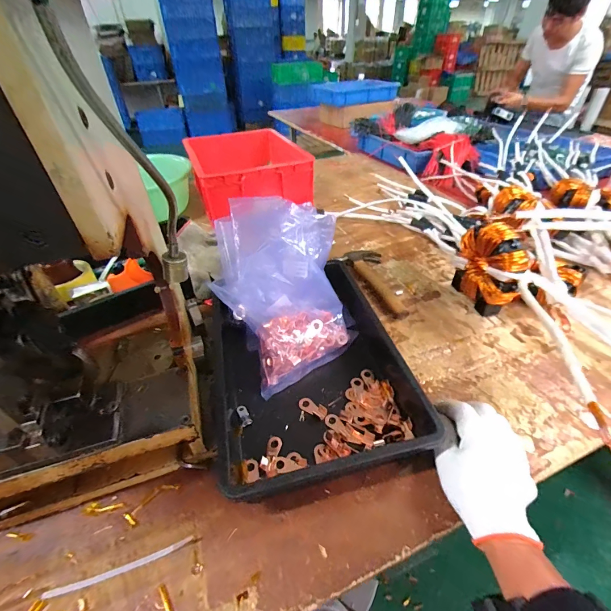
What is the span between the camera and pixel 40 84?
168 mm

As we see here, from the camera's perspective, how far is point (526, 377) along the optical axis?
47.7 cm

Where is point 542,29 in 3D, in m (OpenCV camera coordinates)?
(1.384, -1.610, 1.878)

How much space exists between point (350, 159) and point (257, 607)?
1.30m

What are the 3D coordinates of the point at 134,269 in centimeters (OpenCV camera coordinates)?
(-32.9, -7.0, 62.1)

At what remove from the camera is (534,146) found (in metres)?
1.00

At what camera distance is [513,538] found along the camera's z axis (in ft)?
0.94

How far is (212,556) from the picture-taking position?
0.33 meters

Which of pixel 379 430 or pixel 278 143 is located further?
pixel 278 143

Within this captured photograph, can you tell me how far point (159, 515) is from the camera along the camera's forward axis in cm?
35.8

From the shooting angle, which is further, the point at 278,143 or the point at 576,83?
the point at 576,83

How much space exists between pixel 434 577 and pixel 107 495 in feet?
2.98

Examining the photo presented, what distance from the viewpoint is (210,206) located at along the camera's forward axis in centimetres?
82.2

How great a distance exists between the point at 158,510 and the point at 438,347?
446mm

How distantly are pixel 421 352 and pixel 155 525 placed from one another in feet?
1.38

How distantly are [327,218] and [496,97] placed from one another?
6.871 ft

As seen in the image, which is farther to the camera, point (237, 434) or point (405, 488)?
point (237, 434)

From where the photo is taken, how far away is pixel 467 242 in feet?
1.88

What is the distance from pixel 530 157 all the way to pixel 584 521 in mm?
1106

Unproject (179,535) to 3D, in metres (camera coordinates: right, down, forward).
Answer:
(-0.134, 0.243, 0.340)

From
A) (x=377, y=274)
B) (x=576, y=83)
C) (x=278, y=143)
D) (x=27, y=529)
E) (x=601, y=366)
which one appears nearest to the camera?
(x=27, y=529)

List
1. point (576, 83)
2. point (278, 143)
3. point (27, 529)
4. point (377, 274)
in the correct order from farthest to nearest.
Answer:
point (576, 83), point (278, 143), point (377, 274), point (27, 529)

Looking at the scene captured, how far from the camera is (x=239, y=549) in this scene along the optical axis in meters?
0.33
